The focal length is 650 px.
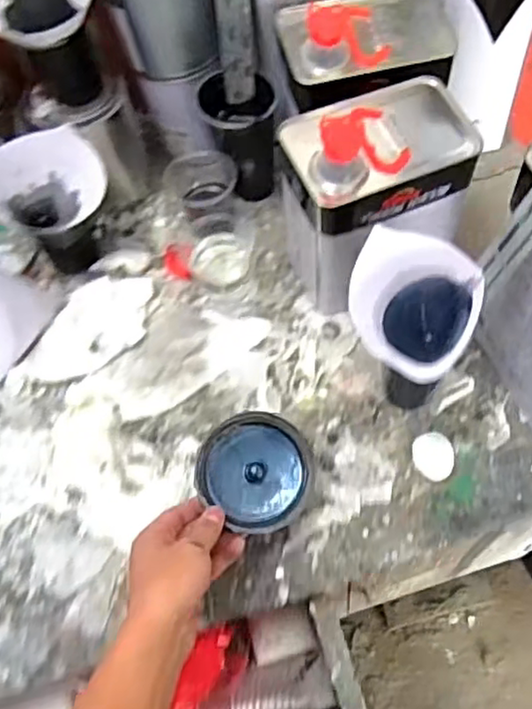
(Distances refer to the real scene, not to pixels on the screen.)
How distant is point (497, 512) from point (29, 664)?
0.438 metres

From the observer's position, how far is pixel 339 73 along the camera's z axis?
0.635 meters

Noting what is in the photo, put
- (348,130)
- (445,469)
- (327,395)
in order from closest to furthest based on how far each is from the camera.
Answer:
(348,130), (445,469), (327,395)

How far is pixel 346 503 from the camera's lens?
0.622 meters

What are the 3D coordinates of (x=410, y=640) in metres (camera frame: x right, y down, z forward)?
(0.295, 0.579, 1.285)

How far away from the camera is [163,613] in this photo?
1.470ft

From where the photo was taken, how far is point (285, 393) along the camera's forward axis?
682 millimetres

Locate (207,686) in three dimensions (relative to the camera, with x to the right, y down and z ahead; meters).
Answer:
(-0.058, 0.346, 0.690)

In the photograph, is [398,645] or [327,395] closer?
[327,395]

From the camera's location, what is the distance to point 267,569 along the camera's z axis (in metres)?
0.605

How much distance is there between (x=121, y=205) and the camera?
0.806 meters

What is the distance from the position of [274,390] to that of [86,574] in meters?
0.244

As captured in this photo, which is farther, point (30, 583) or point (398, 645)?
point (398, 645)

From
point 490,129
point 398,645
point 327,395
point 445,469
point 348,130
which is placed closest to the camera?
point 348,130

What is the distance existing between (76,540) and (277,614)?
23.2 centimetres

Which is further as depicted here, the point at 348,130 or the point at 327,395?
the point at 327,395

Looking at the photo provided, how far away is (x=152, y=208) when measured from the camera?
814 mm

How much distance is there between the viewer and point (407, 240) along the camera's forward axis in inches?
21.38

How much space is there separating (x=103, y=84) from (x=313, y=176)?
276 millimetres

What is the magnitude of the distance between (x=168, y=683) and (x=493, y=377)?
425mm

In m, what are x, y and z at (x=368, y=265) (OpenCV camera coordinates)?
(0.088, -0.075, 0.545)

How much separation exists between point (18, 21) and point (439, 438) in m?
0.570

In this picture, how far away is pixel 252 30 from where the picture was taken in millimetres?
676
